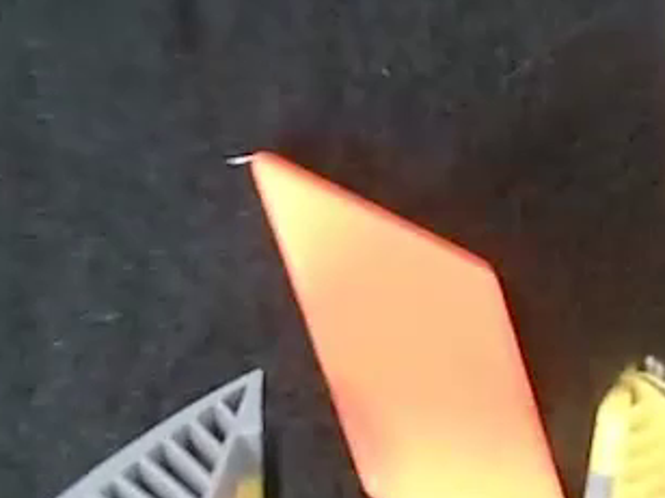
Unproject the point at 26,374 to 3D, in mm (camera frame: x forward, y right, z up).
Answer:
(138, -43, -18)

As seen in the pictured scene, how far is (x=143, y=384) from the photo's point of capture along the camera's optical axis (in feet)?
0.451

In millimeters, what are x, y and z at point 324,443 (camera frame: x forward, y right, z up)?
(137, -1, -27)

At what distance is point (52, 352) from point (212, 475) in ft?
0.138

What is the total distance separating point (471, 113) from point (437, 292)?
2.4 centimetres

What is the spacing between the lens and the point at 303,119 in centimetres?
13.0

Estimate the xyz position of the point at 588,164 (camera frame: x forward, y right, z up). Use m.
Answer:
(0.128, 0.033, 0.011)

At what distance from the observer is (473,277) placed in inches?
4.85

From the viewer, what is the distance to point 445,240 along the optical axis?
0.131 m

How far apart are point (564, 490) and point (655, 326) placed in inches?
1.02

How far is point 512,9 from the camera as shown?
0.126m

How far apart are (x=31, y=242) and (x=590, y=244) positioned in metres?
0.076

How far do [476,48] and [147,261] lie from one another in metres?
0.052

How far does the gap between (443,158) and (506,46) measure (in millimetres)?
16

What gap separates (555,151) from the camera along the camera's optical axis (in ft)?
0.421

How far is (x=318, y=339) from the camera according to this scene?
126 mm

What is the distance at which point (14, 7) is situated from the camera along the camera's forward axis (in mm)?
132

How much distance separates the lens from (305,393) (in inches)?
5.35
